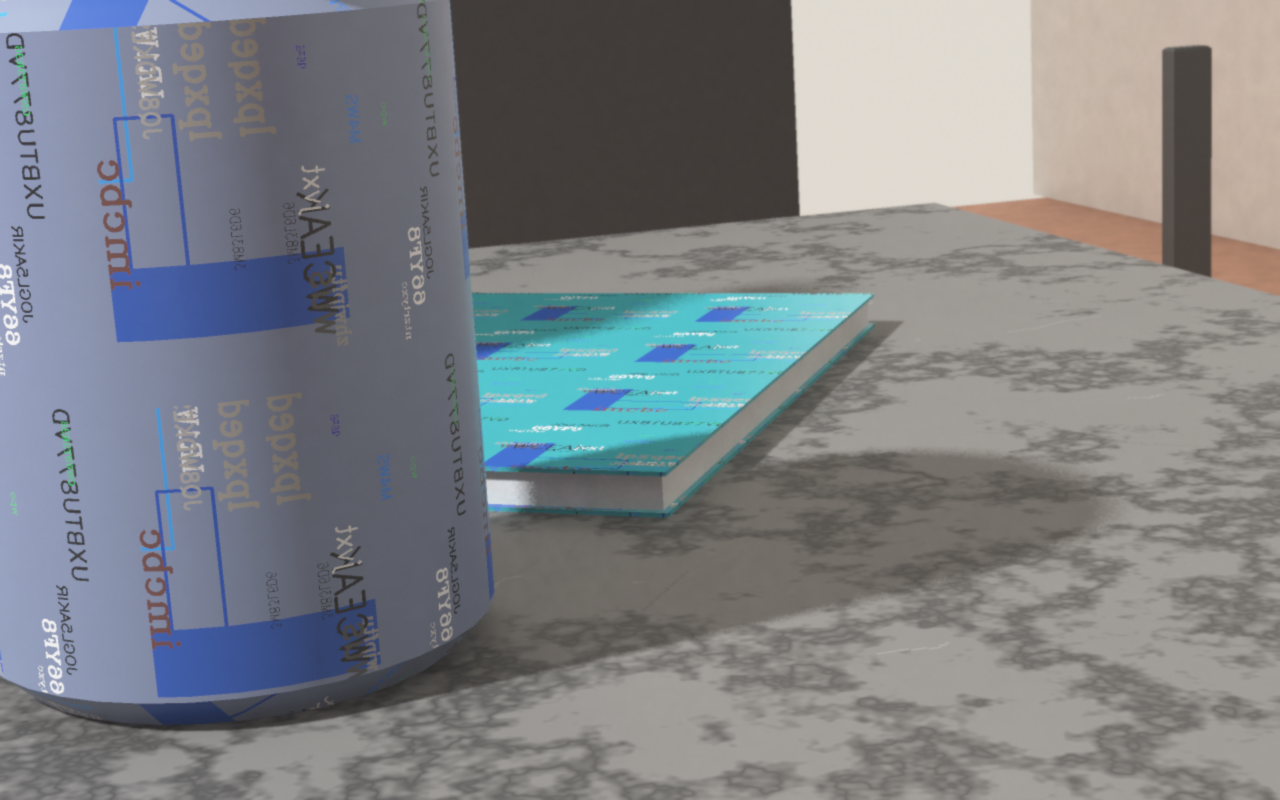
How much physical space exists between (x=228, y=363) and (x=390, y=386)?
0.090 ft

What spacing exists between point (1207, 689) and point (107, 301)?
18.0 cm

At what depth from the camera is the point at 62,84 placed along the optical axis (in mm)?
311

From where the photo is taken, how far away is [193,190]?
1.030ft

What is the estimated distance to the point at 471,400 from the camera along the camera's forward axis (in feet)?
1.175

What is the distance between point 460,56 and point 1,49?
694 mm

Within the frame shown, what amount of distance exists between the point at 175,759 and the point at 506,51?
28.13 inches

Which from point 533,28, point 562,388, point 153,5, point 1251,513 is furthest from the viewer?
point 533,28

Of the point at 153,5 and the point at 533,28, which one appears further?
the point at 533,28

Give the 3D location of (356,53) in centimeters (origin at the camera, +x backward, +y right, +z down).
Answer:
(-32.3, -4.3, -5.3)

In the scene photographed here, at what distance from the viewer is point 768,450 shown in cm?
48.8

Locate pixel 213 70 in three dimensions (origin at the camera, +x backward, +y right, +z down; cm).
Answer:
(-31.1, -6.3, -4.9)

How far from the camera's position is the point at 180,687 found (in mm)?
331

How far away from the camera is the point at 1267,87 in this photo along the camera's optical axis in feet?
14.781

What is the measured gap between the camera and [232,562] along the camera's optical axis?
327mm

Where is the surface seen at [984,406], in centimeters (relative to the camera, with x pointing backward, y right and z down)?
(-51.8, 8.5, 0.2)

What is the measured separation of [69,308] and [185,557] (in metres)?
0.042

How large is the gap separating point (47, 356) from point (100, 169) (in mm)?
31

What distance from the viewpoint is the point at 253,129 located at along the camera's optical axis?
315 mm

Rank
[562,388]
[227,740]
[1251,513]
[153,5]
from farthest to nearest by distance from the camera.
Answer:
[562,388]
[1251,513]
[227,740]
[153,5]

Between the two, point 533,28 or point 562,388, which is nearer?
point 562,388

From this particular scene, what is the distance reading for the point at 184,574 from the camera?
32.7cm

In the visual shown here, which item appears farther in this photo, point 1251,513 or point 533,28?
point 533,28
